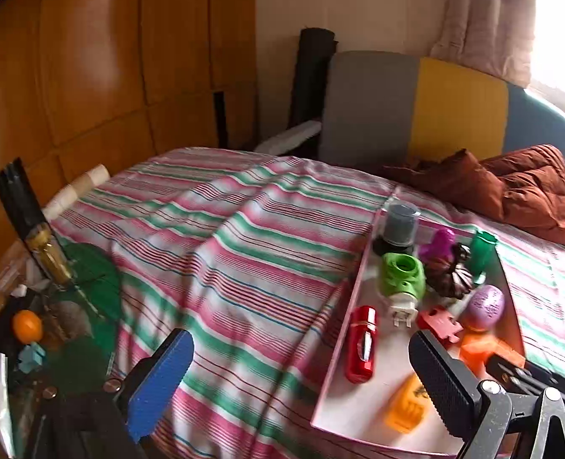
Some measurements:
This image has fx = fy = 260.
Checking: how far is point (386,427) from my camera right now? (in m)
It's about 0.145 metres away.
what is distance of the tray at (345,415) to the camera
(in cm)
Looks like 15.9 centimetres.
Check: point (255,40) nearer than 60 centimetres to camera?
No
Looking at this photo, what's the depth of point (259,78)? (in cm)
Looks like 134.3 centimetres.
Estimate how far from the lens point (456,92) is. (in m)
Roughly 0.721 metres.
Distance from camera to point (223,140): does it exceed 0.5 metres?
Yes
